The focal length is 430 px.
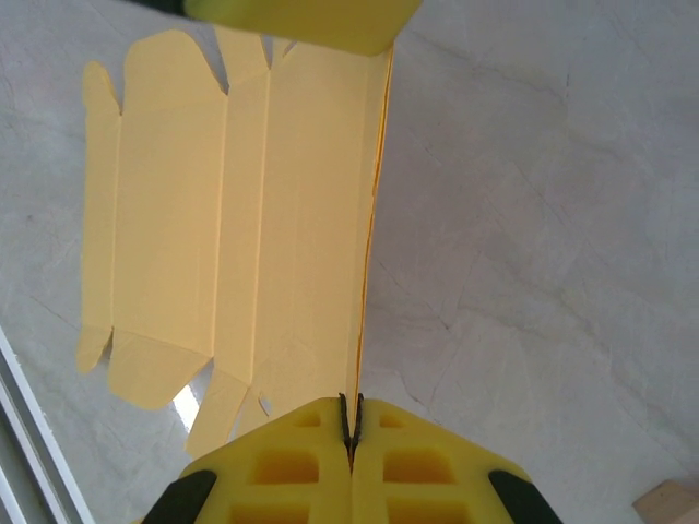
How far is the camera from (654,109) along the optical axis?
30.8 centimetres

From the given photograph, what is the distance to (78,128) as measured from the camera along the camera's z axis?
0.316 meters

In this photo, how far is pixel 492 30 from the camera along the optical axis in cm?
31.6

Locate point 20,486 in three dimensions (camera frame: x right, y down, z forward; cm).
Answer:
(-22.5, 15.5, 29.6)

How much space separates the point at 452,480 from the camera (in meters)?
0.062

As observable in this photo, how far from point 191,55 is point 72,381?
0.248 meters

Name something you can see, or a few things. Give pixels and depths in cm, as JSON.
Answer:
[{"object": "paper box", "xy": [251, 206], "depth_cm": 28.8}]

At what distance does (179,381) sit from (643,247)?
0.341m

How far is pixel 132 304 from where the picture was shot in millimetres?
307

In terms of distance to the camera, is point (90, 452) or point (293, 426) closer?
point (293, 426)

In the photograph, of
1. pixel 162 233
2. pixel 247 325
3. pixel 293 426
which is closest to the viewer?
pixel 293 426

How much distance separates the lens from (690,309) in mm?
296

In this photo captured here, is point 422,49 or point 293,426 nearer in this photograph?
point 293,426

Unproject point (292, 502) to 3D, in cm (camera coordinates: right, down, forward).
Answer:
(-0.7, 3.3, 5.8)

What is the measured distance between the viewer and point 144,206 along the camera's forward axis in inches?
12.17

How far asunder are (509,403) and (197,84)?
1.023 ft

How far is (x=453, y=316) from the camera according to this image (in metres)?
0.300

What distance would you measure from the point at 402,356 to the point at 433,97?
0.618 ft
